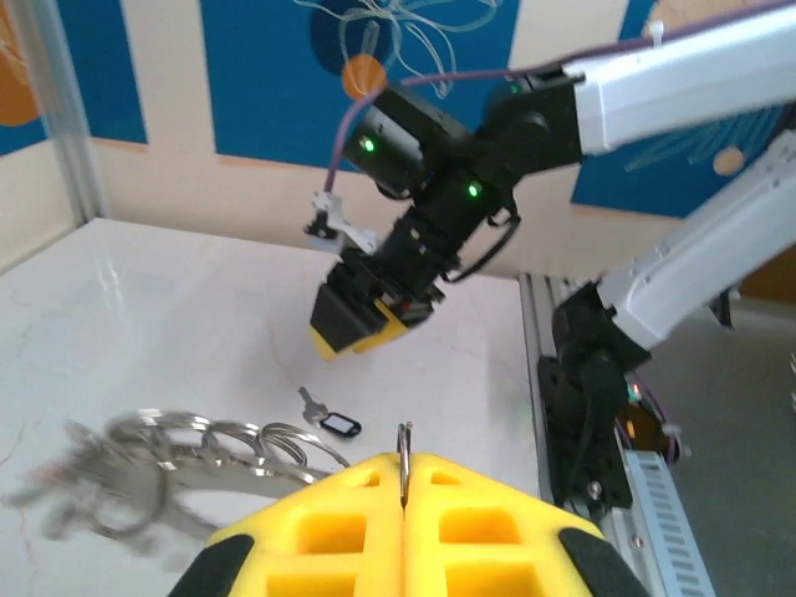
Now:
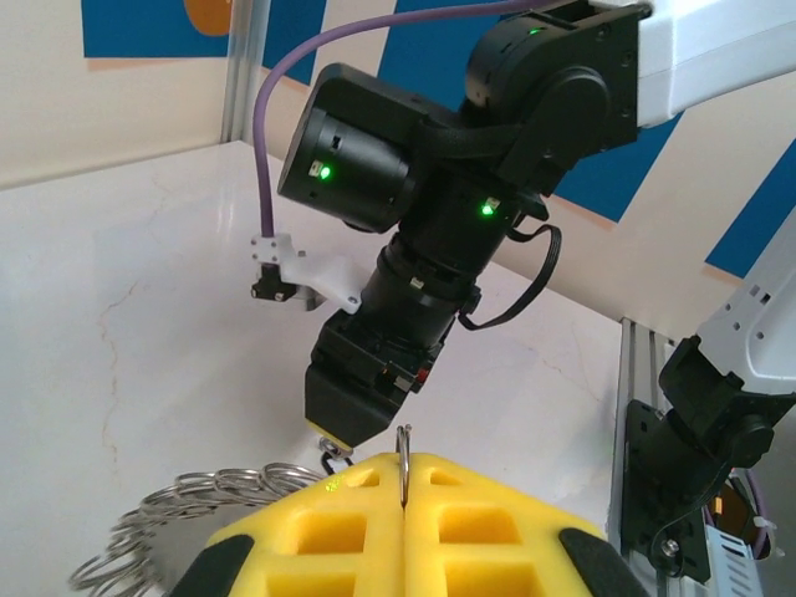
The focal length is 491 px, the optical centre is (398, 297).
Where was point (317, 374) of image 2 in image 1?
moved
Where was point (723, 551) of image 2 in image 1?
[641, 471]
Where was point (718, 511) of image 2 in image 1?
[631, 435]
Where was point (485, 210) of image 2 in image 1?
moved
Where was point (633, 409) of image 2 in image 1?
[543, 365]
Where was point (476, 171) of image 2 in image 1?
moved
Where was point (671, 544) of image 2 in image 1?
[595, 486]
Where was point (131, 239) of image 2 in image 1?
[5, 377]
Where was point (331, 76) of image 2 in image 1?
moved
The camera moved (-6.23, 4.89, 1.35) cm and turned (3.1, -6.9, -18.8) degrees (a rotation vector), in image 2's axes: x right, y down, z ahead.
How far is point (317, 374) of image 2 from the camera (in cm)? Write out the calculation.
Match in image 1: it moved, so can't triangulate
Estimated depth ≈ 28.8 cm
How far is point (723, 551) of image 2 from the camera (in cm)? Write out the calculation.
Match in image 1: (641, 471)
Lens distortion: small
Without the rotation = (641, 471) rotated by (-3.1, 6.9, 18.8) degrees = (644, 600)
Parallax in x = 644 - 723 = -79 px
Pixels from centre = 644 - 398 = 246 px
Depth = (focal length * move right - pixels from centre * move ahead) / parallax = (491 * (-6.23) - 246 * 1.35) / (-79) = (-3058.93 - 332.1) / (-79) = -3391.03 / (-79) = 42.9 cm
